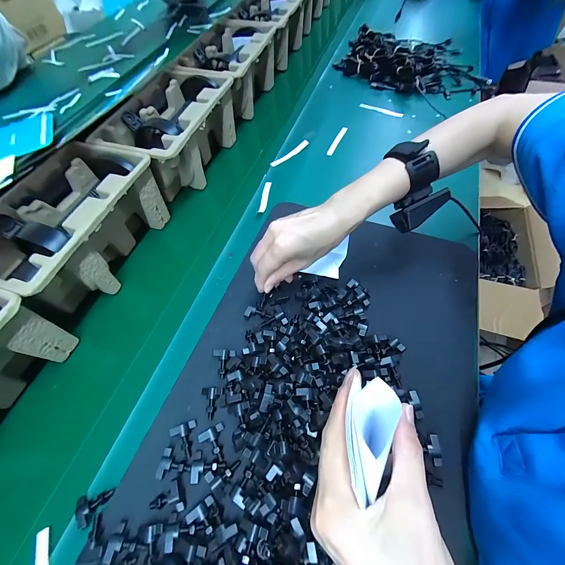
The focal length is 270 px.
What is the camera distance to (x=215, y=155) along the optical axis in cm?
54.1

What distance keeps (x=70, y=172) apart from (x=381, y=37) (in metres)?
0.734

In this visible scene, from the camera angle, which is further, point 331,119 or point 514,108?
point 331,119

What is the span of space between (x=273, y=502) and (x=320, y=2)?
3.707 ft

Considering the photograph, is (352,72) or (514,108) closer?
(514,108)

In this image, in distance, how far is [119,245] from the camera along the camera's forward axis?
40.6cm

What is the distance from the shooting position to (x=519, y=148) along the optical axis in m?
0.267

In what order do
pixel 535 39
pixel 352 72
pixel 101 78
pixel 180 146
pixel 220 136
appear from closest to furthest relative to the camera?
1. pixel 180 146
2. pixel 220 136
3. pixel 352 72
4. pixel 101 78
5. pixel 535 39

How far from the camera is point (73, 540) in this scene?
243 millimetres

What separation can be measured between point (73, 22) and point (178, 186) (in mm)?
1333

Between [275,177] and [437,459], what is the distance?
0.447 meters

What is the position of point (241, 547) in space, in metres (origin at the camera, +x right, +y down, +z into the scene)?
(-0.034, 0.222, 0.231)

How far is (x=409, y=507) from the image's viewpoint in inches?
5.92

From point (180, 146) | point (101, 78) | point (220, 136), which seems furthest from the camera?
point (101, 78)

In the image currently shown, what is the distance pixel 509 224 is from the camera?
3.418ft

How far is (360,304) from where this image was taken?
34.3cm

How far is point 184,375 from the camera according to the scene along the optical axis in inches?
12.46

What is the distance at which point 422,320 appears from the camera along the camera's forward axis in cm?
34.1

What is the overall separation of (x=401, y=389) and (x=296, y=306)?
0.148 m

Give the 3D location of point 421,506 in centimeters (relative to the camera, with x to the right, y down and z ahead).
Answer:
(7.6, 12.3, 15.1)

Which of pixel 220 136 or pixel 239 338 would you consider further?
pixel 220 136

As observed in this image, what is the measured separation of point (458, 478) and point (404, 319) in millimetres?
162

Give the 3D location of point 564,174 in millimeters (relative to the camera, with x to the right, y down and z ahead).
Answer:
(235, -90, 229)
